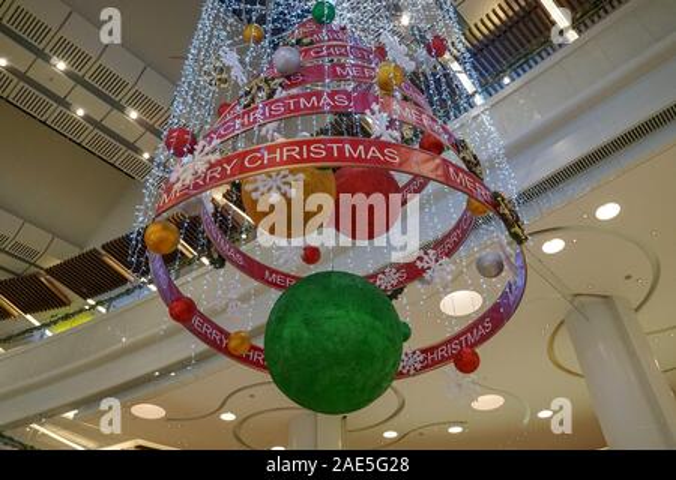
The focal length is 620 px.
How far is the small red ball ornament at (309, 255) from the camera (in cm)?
350.0
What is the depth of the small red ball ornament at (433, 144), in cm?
296.7
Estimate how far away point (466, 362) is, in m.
3.055
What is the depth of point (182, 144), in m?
2.939
